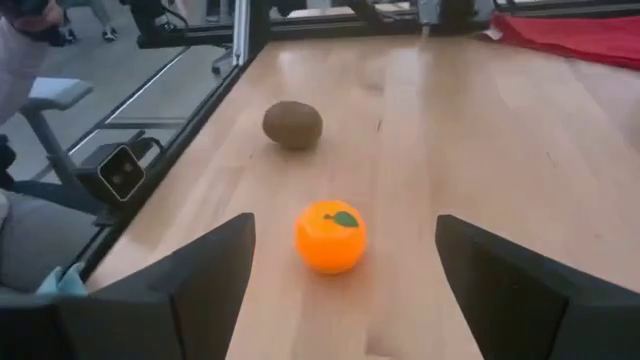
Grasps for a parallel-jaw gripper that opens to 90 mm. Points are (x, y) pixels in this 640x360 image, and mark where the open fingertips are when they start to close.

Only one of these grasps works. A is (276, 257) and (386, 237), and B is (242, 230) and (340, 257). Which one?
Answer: A

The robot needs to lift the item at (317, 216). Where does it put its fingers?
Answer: [[284, 255], [378, 239]]

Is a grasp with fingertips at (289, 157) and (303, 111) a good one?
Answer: Yes

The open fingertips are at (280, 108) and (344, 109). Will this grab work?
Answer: No

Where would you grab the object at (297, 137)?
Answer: [[260, 133], [329, 132]]

